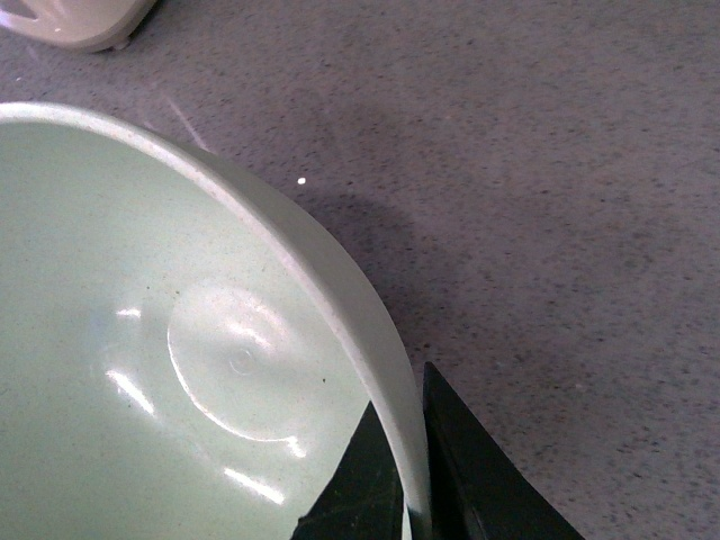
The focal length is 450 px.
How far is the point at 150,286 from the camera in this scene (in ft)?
0.468

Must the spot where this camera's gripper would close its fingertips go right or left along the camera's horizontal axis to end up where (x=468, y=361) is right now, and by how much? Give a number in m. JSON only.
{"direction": "right", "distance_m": 0.051}

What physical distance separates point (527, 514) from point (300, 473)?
0.093m

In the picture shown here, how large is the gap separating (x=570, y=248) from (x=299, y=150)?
177mm

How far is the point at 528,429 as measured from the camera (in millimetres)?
230

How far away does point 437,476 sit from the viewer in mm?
73

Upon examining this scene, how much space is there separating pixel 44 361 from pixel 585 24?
13.49 inches

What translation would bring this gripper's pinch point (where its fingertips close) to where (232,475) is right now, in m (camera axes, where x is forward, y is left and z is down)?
(0.047, 0.050, 0.043)

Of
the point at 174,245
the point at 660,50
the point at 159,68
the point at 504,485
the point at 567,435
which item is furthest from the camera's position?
the point at 159,68

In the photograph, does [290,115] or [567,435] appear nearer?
[567,435]

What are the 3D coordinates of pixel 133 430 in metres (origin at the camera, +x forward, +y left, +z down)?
(0.150, 0.077, 0.052)

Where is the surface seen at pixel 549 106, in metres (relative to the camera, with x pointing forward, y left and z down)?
(0.275, -0.117, -0.105)

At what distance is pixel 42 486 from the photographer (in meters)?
0.137

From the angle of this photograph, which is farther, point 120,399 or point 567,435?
point 567,435

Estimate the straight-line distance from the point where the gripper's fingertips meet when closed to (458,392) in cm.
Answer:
15.2

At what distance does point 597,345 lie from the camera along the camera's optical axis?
9.25 inches

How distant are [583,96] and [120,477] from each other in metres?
0.307

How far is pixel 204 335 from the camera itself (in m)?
0.145

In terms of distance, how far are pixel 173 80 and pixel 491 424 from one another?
316mm

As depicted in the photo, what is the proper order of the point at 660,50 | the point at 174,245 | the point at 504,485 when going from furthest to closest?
the point at 660,50
the point at 174,245
the point at 504,485

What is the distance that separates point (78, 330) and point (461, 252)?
0.192 metres

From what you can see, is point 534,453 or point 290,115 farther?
point 290,115

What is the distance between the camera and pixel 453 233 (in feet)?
0.864

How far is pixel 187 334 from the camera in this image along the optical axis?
0.147 meters

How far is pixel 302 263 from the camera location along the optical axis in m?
0.064

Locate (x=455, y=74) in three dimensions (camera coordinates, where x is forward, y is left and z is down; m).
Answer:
(0.291, -0.062, -0.131)

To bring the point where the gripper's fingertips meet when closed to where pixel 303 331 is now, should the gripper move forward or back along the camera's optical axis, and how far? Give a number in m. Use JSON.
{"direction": "forward", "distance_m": 0.032}
